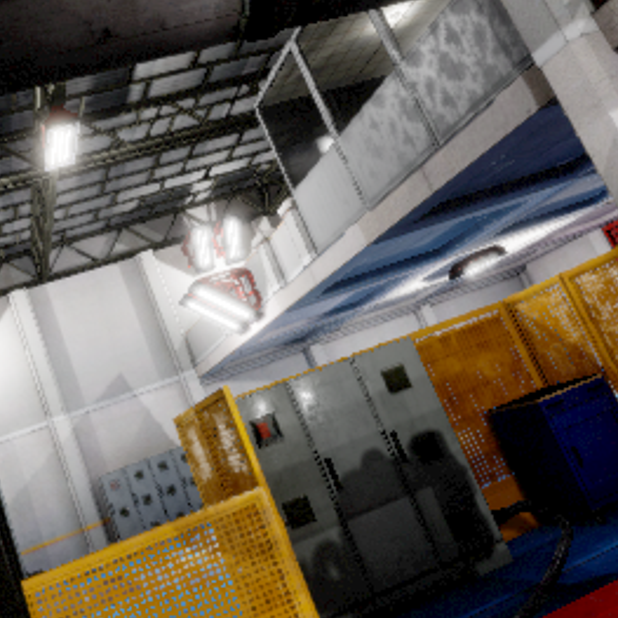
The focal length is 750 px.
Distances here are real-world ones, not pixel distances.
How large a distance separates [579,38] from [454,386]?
11.9 feet

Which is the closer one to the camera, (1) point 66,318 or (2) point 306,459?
(2) point 306,459

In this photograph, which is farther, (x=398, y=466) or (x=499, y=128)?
(x=499, y=128)

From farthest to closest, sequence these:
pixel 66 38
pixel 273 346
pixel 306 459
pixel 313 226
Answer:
pixel 273 346, pixel 313 226, pixel 306 459, pixel 66 38

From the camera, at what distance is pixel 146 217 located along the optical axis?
2296 cm

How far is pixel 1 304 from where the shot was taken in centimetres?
2066

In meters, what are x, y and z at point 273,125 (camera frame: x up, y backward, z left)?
(5.00, -20.32, 1.07)

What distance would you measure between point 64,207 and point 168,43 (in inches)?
704

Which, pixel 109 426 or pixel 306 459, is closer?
pixel 306 459

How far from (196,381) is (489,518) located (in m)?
15.3

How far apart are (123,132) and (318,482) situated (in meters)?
12.0

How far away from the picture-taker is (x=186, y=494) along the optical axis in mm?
20667

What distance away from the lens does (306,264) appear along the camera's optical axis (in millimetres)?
13444

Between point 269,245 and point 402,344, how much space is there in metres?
7.49

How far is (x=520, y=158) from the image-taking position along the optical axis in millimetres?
10808

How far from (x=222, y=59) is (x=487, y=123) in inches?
329

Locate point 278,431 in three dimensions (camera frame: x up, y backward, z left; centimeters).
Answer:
(-109, -699, 34)

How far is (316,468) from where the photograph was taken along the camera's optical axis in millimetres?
7050

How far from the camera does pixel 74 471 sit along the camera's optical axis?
20072mm

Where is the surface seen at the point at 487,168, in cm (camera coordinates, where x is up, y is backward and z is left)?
(190, -1054, -223)

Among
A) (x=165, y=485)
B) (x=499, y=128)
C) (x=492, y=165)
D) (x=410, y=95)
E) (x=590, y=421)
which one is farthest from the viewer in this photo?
(x=165, y=485)

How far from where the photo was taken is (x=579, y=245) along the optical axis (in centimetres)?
2475

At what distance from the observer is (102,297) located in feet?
71.6
